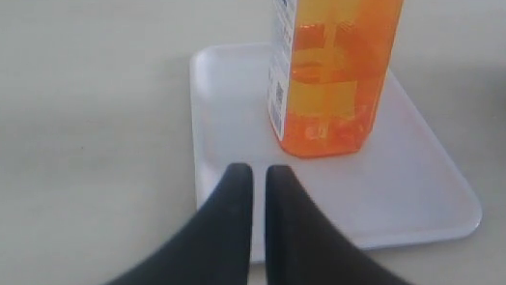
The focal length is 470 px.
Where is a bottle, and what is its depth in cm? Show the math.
Location: (341, 23)
Edge pixels: (274, 12), (399, 21)
Span in the image = sqrt((399 - 274)^2 + (21 - 12)^2) = 125 px
Real span ≈ 9.0 cm
Distance from the camera = focal length * real span / span in the image = 470 * 9.0 / 125 = 33.8 cm
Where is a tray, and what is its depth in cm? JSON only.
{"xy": [413, 187], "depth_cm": 35.7}
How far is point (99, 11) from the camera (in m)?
0.599
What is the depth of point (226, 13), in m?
0.600
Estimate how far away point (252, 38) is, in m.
0.547
